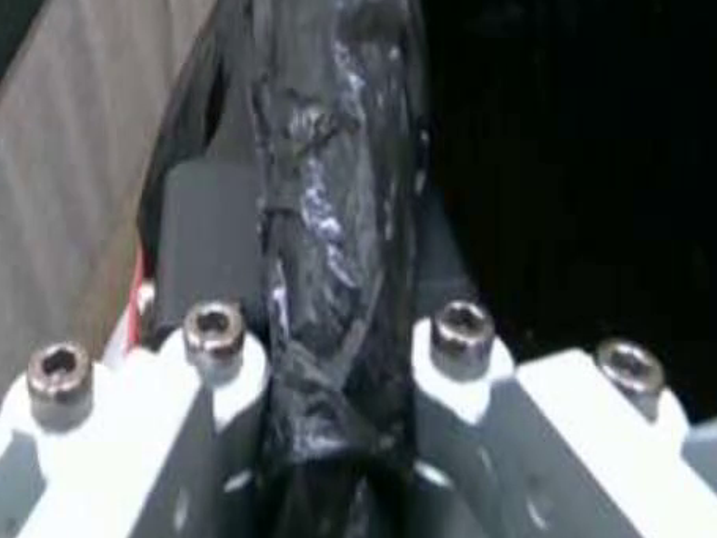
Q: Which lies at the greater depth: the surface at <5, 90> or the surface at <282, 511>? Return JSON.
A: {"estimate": "surface at <5, 90>"}
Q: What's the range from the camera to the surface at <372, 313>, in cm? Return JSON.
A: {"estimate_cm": 9.2}
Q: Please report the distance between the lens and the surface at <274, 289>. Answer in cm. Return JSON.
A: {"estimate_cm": 9.4}
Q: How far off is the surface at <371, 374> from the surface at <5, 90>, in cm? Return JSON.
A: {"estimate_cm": 38.2}
